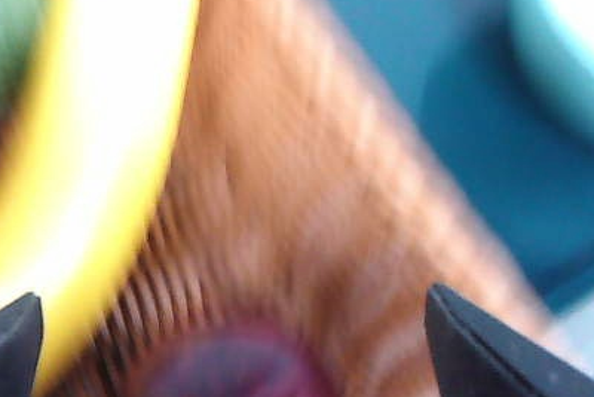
Will the fingertips go beyond the yellow banana if the gripper is pushed forward 20 mm? Yes or no?
Answer:
No.
Where is the yellow banana relative to the basket @ (309, 211) in the image, left or right?
Answer:
left
Does 170 mm of forward motion overshoot the basket @ (309, 211), in terms of where the gripper's fingertips end up? Yes or no?
Answer:
Yes.
